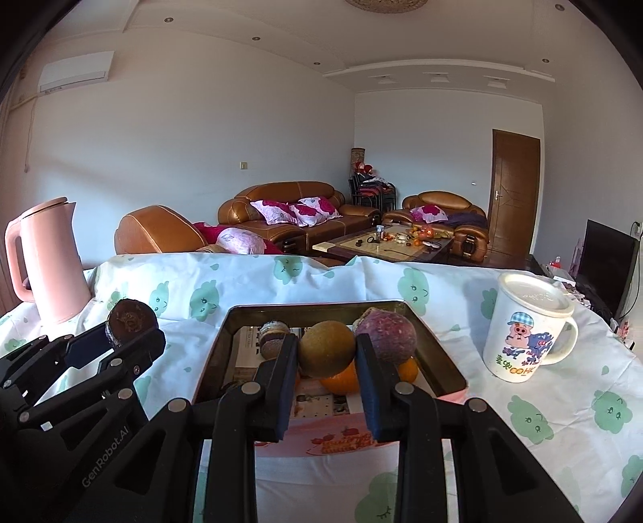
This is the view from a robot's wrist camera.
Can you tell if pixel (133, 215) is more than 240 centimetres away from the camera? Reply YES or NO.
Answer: NO
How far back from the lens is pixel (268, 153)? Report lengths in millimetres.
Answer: roughly 2855 millimetres
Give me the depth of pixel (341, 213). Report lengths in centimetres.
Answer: roughly 342.8 centimetres
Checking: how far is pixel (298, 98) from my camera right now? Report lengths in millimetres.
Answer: roughly 2941 millimetres
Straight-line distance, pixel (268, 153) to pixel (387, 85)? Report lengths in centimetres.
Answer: roughly 265.5 centimetres
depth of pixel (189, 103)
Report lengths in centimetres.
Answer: roughly 180.6 centimetres
